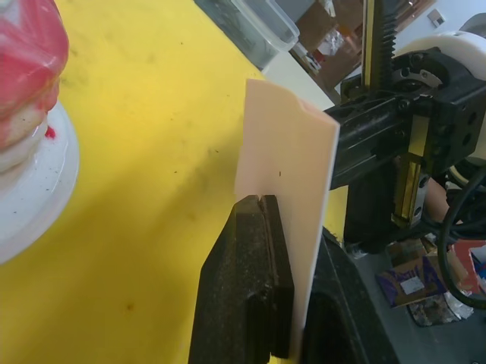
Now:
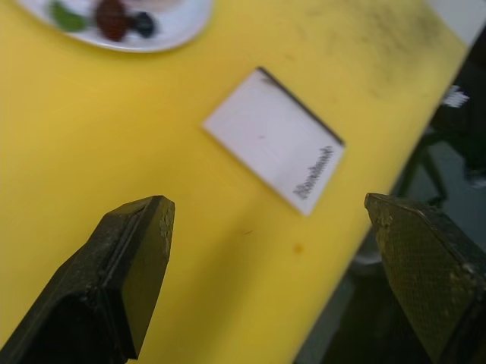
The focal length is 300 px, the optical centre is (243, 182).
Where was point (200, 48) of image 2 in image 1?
[55, 230]
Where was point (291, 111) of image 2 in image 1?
hidden
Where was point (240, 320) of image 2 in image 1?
out of view
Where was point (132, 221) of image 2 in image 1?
on the gripper
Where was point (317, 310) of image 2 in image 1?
out of view
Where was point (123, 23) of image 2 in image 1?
out of view
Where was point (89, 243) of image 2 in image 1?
on the gripper
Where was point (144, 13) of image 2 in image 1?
out of view
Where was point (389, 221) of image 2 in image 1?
on the gripper
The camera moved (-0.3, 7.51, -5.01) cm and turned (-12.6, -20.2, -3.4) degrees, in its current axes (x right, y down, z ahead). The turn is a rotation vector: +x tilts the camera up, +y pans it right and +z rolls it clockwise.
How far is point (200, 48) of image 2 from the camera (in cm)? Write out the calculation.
In image 1: (55, 230)
Lens distortion: small
With the camera's turn undone = (55, 230) rotated by (12.6, 20.2, 3.4) degrees = (181, 154)
Shift in y = 154 - 48 = 106 px
Pixels from centre = 154 - 182 = -28 px
Depth = (focal length × move down - pixels from centre × move ahead) / shift = (300 × 7.51 - (-28) × (-5.01)) / 106 = (2253 - 140.28) / 106 = 2112.72 / 106 = 19.9 cm
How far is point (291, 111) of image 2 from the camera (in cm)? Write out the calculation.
In image 1: hidden, so can't triangulate
Depth by eye ≈ 21.0 cm
